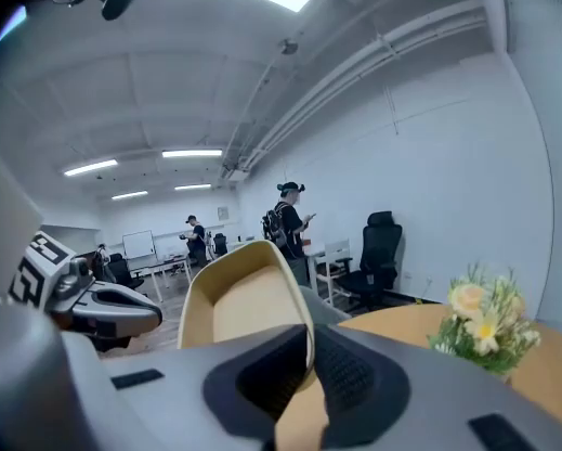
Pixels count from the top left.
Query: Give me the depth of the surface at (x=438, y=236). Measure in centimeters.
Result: 117.0 cm
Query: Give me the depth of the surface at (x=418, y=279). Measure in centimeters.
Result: 137.8 cm
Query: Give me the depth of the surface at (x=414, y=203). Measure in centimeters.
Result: 138.8 cm
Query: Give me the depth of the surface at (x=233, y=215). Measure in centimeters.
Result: 600.5 cm
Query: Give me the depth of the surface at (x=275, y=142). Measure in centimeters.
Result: 305.9 cm
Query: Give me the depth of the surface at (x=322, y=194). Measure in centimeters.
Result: 267.2 cm
